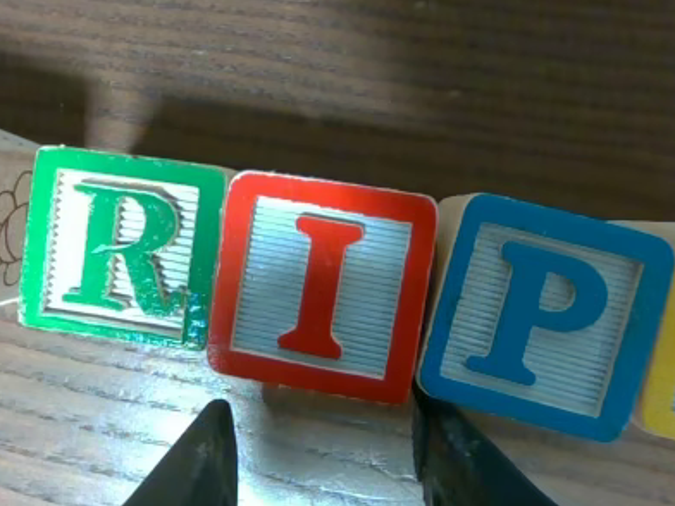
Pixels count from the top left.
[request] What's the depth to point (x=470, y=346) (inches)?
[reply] Somewhere near 3.1 in.
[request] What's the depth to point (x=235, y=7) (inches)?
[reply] Somewhere near 4.2 in.
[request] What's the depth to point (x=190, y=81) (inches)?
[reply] Somewhere near 4.3 in.
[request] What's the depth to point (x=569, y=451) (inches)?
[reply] Somewhere near 4.4 in.
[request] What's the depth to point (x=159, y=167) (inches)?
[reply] Somewhere near 3.2 in.
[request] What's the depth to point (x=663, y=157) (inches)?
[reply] Somewhere near 4.2 in.
